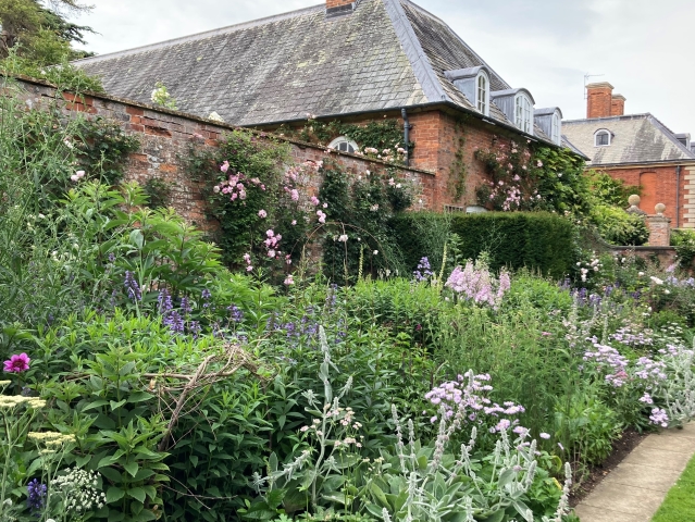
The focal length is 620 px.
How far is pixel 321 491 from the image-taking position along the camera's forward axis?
111 inches

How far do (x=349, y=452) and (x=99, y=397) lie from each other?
1254mm

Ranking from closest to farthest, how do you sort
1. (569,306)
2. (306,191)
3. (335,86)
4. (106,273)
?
(106,273) → (569,306) → (306,191) → (335,86)

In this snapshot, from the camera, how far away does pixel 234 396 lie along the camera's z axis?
2736mm

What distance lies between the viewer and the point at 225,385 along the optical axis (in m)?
2.71

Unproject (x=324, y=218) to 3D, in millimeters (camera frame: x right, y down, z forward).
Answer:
(-331, -626, 9042)

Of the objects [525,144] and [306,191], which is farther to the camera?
[525,144]

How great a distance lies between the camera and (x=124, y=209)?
6.78 metres

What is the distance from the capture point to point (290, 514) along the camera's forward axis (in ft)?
8.88

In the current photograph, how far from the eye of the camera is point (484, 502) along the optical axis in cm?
282

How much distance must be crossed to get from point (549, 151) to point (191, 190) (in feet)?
35.2

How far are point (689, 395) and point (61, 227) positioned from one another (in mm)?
5662

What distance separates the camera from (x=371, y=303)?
525 cm

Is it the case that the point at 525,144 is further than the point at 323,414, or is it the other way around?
the point at 525,144

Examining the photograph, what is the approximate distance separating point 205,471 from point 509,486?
55.3 inches

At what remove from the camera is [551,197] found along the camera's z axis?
1561cm

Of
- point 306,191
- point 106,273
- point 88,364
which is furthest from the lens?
point 306,191

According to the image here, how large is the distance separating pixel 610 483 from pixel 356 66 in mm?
11408

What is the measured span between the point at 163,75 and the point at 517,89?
32.5ft

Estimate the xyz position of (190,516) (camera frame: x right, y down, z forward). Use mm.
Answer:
(-676, 1102, 2653)

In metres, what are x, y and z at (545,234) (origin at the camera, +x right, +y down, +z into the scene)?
(3.24, -0.44, 10.06)

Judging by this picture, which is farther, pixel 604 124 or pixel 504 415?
pixel 604 124

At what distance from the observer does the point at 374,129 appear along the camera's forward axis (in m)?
12.8
